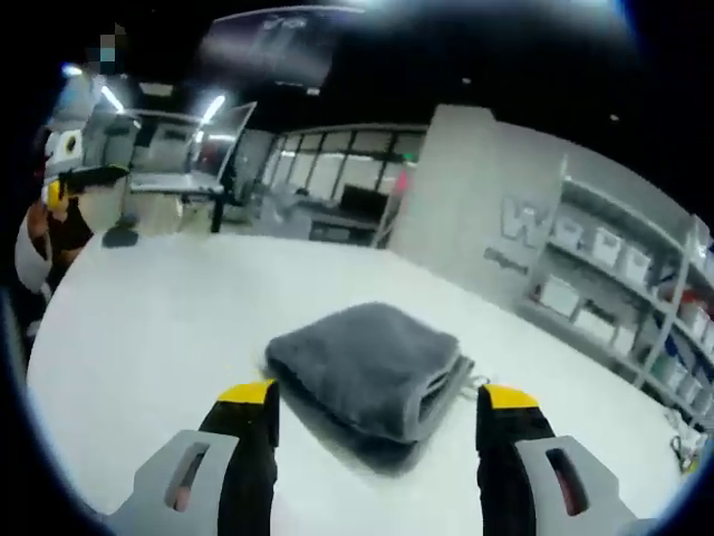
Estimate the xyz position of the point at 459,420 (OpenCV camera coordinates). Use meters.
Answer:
(0.099, 0.164, 0.224)

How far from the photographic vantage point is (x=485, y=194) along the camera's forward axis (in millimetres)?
2385

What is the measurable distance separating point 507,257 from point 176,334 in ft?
8.89

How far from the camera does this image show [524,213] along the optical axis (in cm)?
213.8

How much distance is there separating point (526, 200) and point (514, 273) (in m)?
0.82

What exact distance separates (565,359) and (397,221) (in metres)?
2.64

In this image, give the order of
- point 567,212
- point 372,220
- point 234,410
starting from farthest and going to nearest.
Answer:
point 372,220 > point 567,212 > point 234,410

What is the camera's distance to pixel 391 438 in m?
0.14

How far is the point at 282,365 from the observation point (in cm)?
21.0

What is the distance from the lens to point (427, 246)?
279.8cm

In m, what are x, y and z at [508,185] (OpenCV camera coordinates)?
(1.530, -1.037, 2.224)

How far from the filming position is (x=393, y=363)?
0.682ft

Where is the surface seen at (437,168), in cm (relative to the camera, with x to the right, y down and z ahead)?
(79.2, -133.5, 259.8)

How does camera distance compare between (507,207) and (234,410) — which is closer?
(234,410)

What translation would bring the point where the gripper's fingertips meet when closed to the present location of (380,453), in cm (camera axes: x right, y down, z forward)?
(-0.5, 8.9, 2.8)

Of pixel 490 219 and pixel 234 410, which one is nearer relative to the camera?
pixel 234 410

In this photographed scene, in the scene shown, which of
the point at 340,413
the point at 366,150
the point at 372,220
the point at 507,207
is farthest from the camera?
the point at 366,150

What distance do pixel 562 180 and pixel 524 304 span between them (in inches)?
44.44

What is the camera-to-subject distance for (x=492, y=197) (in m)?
2.34

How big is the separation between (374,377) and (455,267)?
2.65 metres

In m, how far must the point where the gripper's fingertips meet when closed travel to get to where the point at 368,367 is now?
0.07

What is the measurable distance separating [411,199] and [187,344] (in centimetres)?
291.2

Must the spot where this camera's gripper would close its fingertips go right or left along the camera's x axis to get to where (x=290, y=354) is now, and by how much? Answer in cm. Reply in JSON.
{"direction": "left", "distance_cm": 8.2}

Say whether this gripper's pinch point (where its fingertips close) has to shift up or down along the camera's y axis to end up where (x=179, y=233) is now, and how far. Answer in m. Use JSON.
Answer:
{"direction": "up", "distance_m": 0.169}

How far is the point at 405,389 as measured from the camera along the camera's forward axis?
0.16 m

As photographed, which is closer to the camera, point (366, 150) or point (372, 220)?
point (372, 220)

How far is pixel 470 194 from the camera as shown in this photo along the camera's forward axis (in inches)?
97.63
